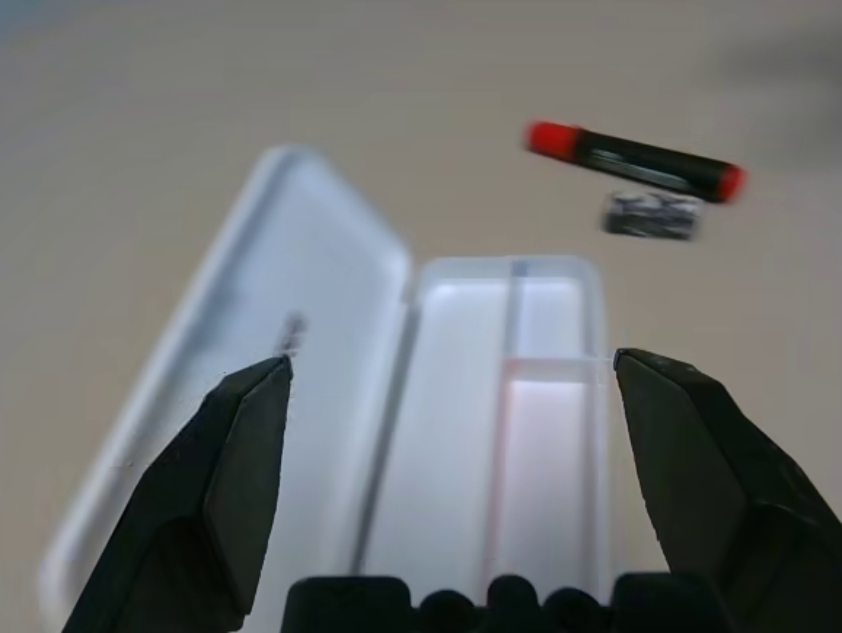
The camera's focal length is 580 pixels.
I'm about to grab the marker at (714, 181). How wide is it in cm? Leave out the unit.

1.9

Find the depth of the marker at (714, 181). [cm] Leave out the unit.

28.9

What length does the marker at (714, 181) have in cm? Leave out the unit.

12.0

